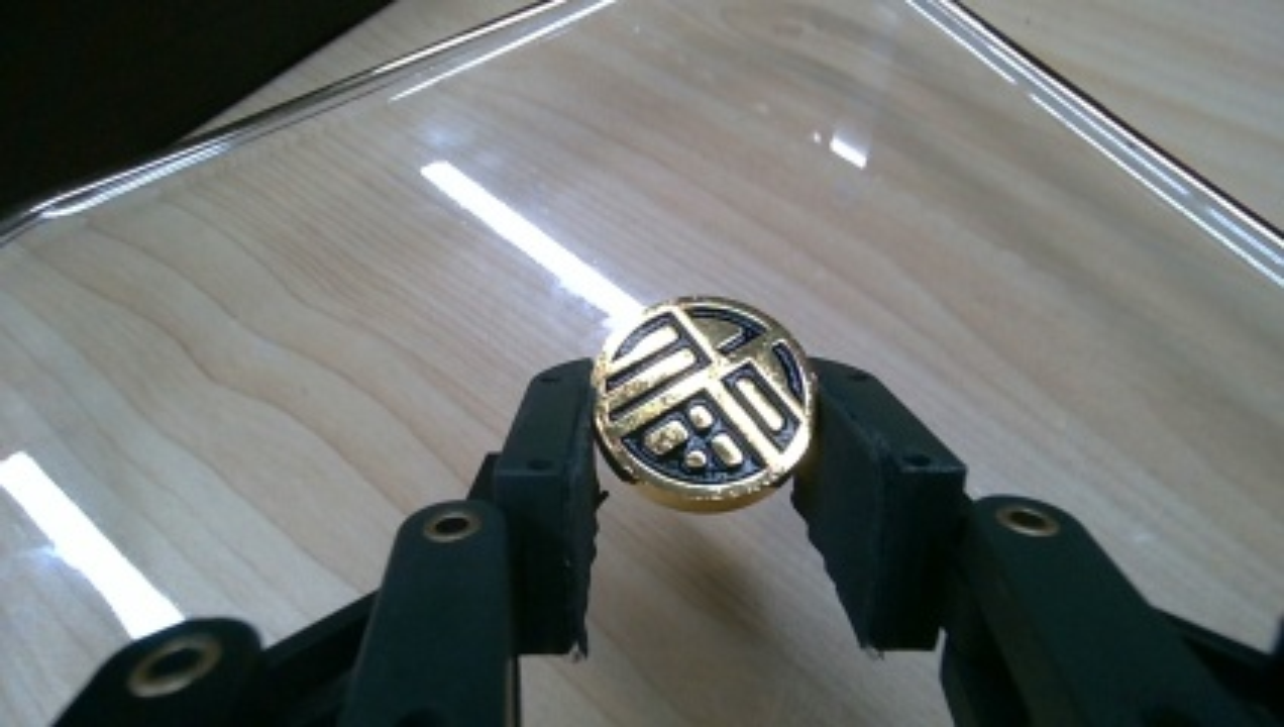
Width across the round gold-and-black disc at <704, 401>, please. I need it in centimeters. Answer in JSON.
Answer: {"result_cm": 3.0}
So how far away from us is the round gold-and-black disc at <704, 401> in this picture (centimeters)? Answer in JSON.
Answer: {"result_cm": 9.0}
